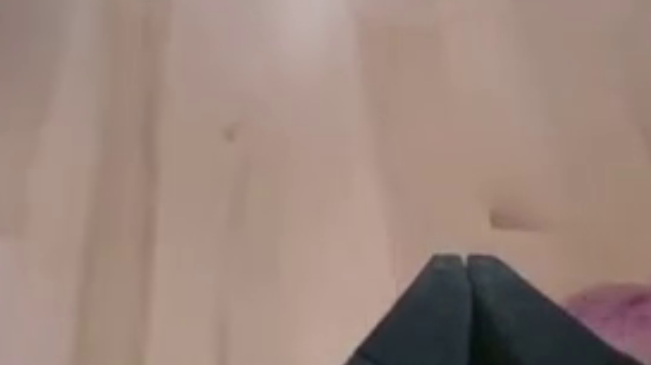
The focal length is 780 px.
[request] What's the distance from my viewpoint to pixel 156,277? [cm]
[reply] 29.2 centimeters
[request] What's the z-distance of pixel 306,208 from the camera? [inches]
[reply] 12.6 inches
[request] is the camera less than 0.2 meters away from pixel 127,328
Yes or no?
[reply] no
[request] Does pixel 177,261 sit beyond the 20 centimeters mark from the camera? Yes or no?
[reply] yes
